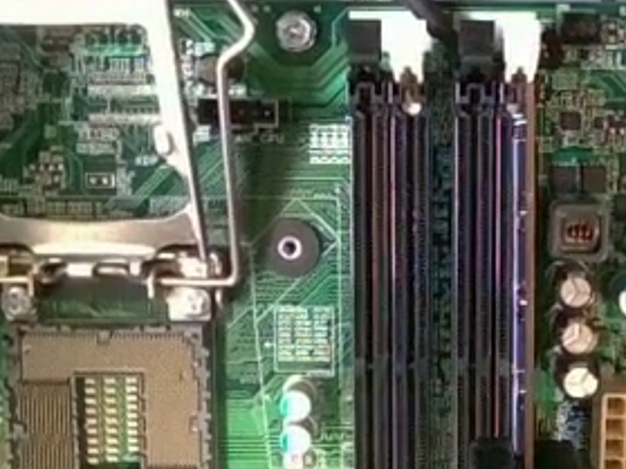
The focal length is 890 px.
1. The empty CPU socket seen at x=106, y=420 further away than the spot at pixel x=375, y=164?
Yes.
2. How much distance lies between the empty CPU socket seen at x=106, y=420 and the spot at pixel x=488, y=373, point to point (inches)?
They're about 3 in apart.
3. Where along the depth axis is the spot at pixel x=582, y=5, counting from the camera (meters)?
0.17 m, roughly.
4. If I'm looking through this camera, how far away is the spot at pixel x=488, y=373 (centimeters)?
17 cm.
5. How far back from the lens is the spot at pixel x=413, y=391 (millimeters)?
About 173 mm.
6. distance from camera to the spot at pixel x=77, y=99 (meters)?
I'd estimate 0.19 m.
